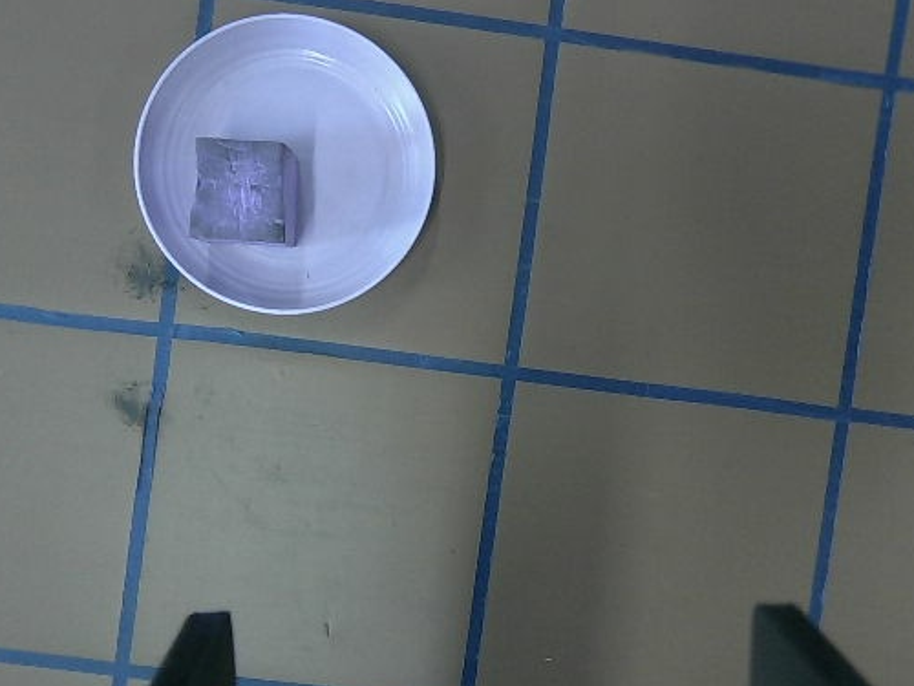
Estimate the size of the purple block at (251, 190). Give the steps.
True size ≈ 6.3 cm
Edges: (196, 188), (297, 193)
Size in pixels = sqrt((297 - 196)^2 + (193 - 188)^2) = 101 px
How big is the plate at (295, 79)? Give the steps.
True size ≈ 19.9 cm
Edges: (134, 164), (434, 164)
Size in pixels = 434 - 134 = 300 px
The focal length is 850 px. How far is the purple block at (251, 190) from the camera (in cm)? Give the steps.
Depth = focal length * true size / size in pixels = 850 * 6.3 / 101 = 53.0 cm
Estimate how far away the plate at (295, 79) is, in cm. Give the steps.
Depth = focal length * true size / size in pixels = 850 * 19.9 / 300 = 56.4 cm
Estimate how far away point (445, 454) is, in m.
0.591
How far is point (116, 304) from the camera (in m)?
0.582
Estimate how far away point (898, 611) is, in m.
0.602
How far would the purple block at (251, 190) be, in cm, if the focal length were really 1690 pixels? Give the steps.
Depth = focal length * true size / size in pixels = 1690 * 6.3 / 101 = 105.4 cm
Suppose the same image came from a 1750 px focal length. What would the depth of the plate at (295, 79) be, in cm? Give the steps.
Depth = focal length * true size / size in pixels = 1750 * 19.9 / 300 = 116.1 cm
